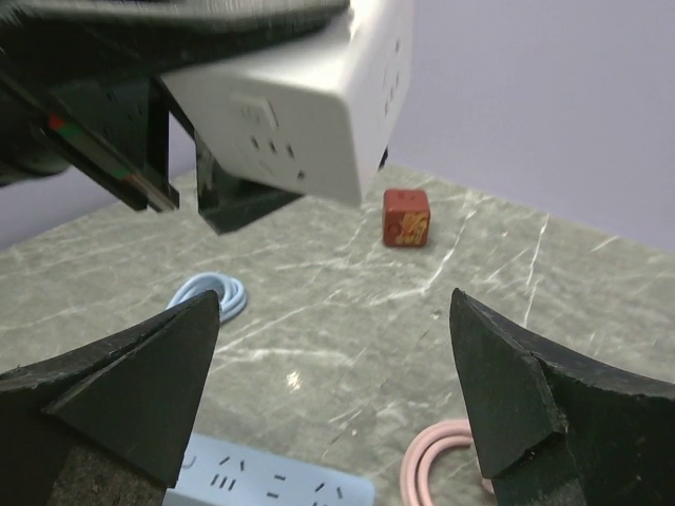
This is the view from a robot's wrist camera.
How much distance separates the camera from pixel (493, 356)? 10.2 centimeters
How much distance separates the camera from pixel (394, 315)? 44.3 centimeters
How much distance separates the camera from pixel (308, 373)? 38.2 centimeters
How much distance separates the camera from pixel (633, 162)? 51.7 centimeters
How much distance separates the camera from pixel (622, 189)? 53.7 centimeters
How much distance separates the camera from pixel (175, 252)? 53.0 centimeters
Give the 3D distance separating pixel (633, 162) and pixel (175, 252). 59.1 centimeters
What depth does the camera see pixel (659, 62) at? 45.7 centimeters
